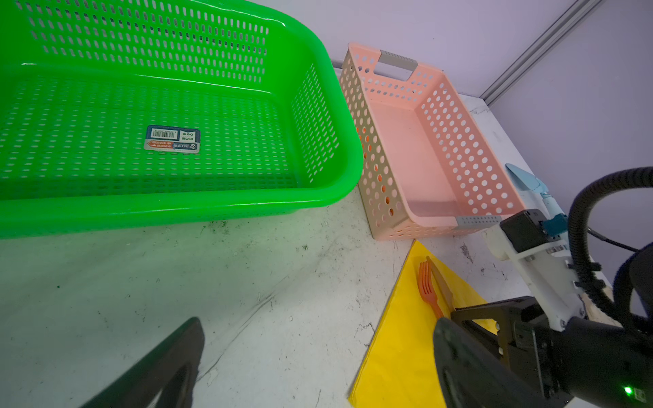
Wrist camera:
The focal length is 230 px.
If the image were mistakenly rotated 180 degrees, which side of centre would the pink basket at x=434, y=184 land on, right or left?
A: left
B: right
A

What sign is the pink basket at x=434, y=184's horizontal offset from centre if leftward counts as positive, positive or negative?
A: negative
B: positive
A

